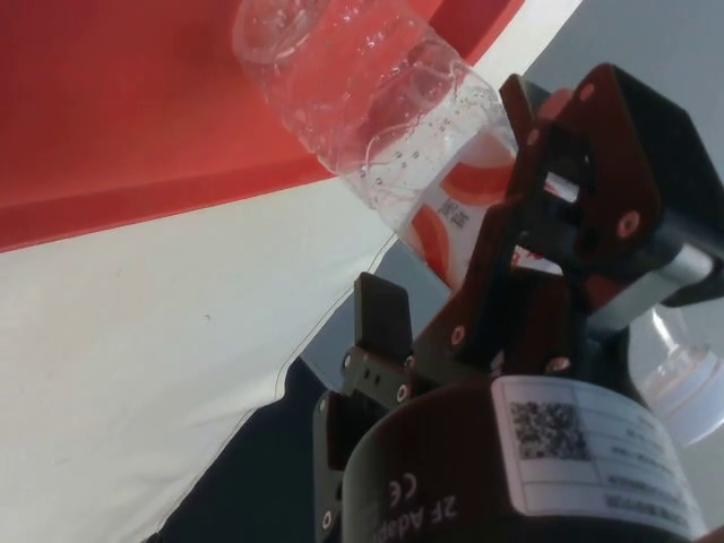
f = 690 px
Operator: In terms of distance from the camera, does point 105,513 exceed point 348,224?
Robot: Yes.
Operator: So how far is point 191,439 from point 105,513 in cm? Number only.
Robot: 11
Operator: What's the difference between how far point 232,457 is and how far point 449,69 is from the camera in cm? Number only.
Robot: 77
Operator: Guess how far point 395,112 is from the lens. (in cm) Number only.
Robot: 23
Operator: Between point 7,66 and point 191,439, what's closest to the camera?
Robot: point 7,66
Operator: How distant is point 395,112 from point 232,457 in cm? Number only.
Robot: 85
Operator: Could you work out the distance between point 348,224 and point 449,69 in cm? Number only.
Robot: 35
